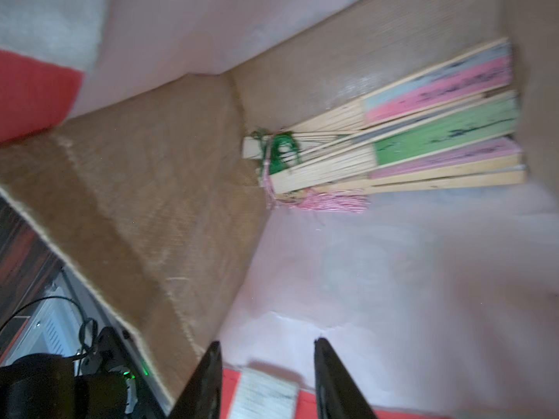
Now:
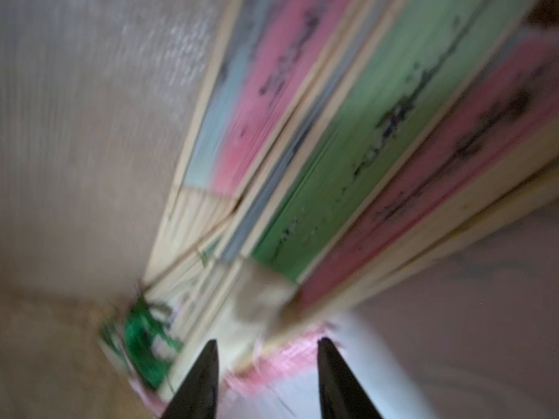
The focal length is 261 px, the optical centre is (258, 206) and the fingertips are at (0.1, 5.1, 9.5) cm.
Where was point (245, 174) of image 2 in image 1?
[385, 118]
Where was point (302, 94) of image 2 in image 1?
[433, 106]
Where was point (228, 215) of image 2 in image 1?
[358, 129]
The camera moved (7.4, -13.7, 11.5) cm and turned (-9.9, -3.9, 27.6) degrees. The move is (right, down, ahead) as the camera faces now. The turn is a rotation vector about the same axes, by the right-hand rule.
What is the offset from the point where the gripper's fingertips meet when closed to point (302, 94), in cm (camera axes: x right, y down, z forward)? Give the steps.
In image 1: (433, 106)
Lens distortion: small, but non-square pixels can throw off triangulation
Depth by eye ≈ 7.7 cm
Right of the camera ≈ 1.3 cm
Down from the camera ≈ -3.1 cm
Offset = (right, down, depth) - fingertips = (1.3, -3.1, 7.7) - (0.1, 5.1, 9.5) = (1.2, -8.2, -1.8) cm
Would closing now pinch that exact spot? no
